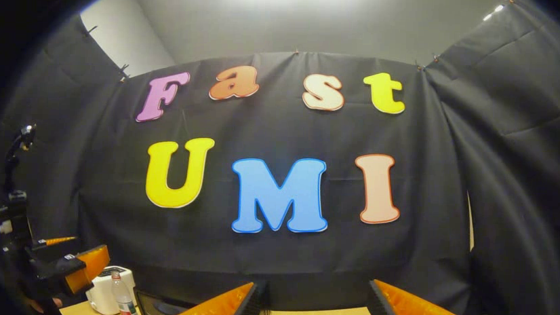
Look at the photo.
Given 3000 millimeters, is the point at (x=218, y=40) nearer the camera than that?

yes

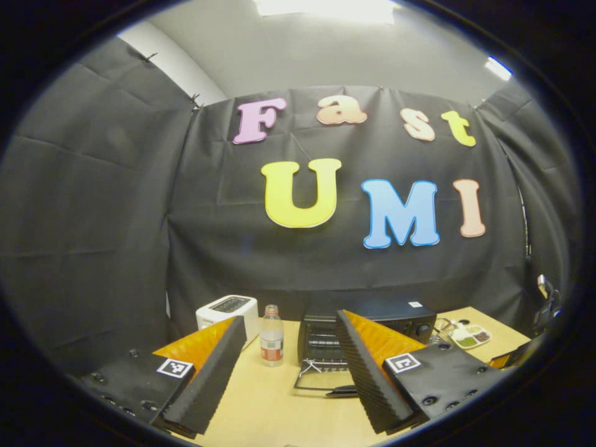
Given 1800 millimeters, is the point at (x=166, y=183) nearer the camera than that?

yes

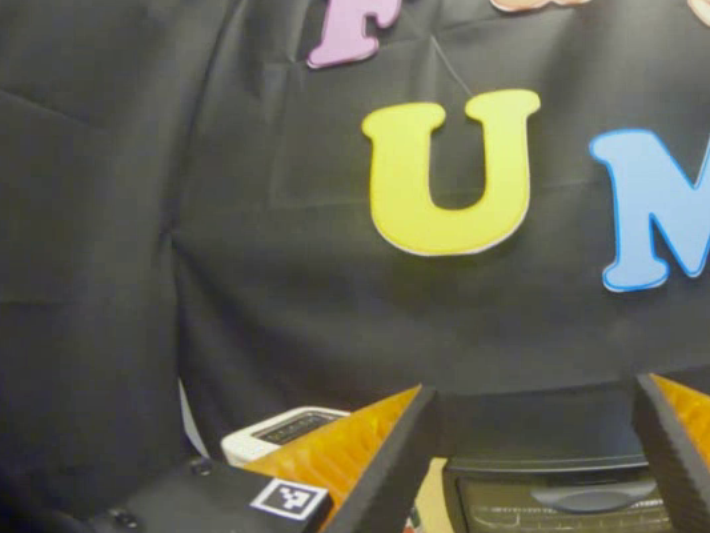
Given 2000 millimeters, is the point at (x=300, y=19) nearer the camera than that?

yes

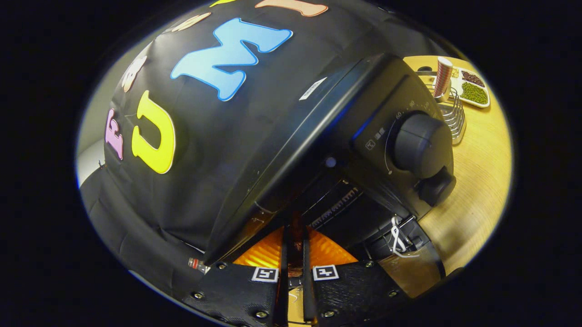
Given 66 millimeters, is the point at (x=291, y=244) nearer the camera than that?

no

